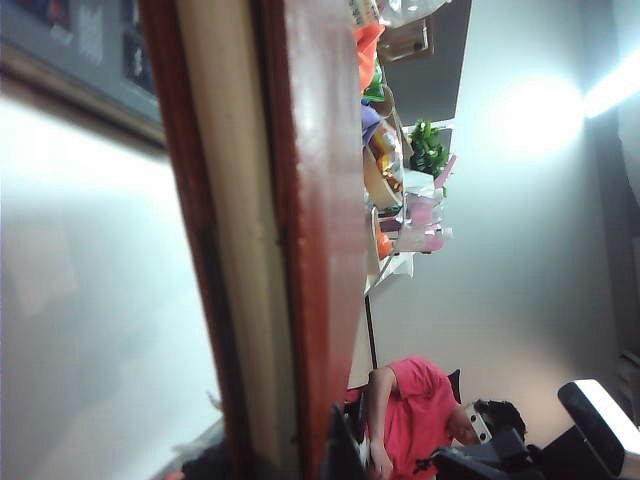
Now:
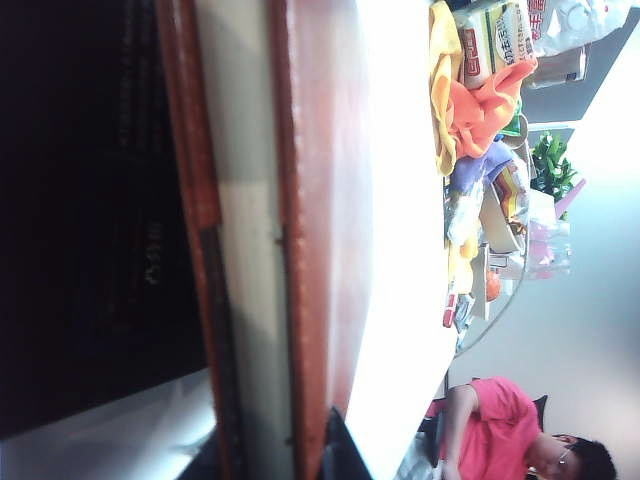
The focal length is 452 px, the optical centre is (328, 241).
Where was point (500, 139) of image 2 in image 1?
[368, 104]
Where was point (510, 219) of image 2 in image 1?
[385, 173]
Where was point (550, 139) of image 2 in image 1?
[423, 125]
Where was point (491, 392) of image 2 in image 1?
[408, 371]
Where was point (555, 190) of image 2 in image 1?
[434, 171]
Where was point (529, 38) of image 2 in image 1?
[374, 6]
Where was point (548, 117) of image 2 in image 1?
[426, 117]
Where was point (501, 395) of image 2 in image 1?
[417, 372]
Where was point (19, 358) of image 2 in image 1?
out of view
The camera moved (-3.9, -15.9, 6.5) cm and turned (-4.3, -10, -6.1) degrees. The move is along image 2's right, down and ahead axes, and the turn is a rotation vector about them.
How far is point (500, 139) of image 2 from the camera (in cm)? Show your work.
In image 1: (368, 104)
Lens distortion: small
With the camera's turn undone = (368, 104) rotated by (4.3, 10, 6.1) degrees = (469, 70)
Shift in y = 70 - 139 = -69 px
Pixels from centre = 70 - 241 = -171 px
Depth = (focal length * move down - pixels from centre * move ahead) / shift = (452 * (-15.9) - (-171) * 6.5) / (-69) = (-7186.8 - (-1111.5)) / (-69) = -6075.3 / (-69) = 88.0 cm
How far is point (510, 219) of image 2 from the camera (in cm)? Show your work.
In image 1: (385, 173)
Lens distortion: small
With the camera's turn undone = (385, 173) rotated by (4.3, 10, 6.1) degrees = (478, 146)
Shift in y = 146 - 219 = -73 px
Pixels from centre = 146 - 241 = -95 px
Depth = (focal length * move down - pixels from centre * move ahead) / shift = (452 * (-15.9) - (-95) * 6.5) / (-73) = (-7186.8 - (-617.5)) / (-73) = -6569.3 / (-73) = 90.0 cm
